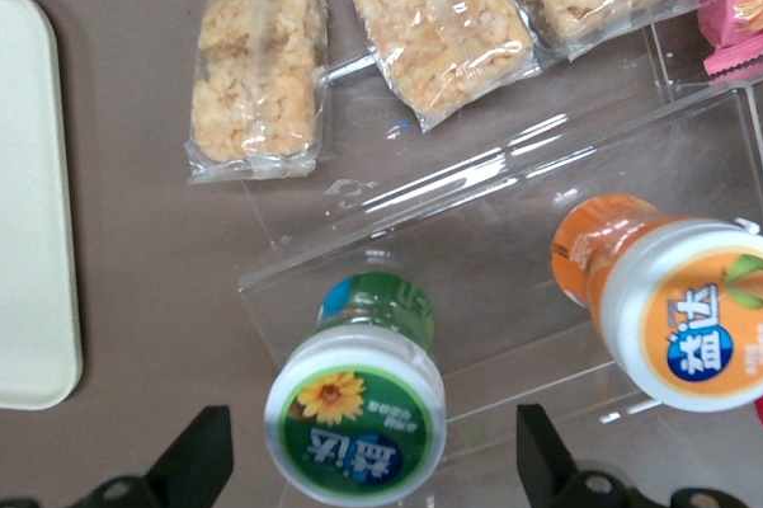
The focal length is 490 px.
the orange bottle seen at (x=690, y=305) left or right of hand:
Right
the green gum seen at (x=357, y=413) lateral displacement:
5 millimetres left
